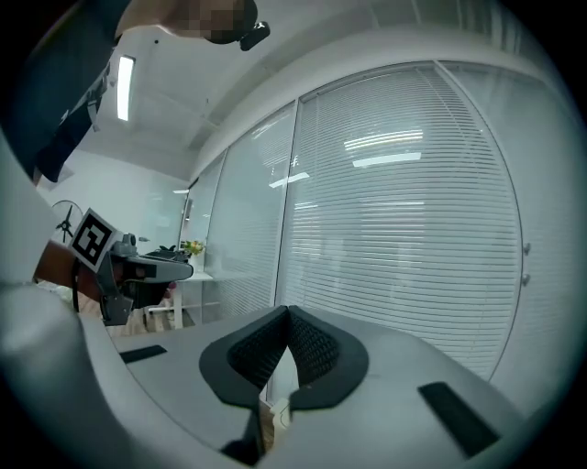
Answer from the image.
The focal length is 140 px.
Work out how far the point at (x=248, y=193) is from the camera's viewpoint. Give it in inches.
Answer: 29 inches
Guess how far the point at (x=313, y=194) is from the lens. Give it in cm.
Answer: 51 centimetres
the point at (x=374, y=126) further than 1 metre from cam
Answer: no
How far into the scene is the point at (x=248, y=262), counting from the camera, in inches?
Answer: 27 inches
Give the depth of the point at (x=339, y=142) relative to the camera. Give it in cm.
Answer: 47 centimetres
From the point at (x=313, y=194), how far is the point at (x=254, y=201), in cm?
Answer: 34 centimetres
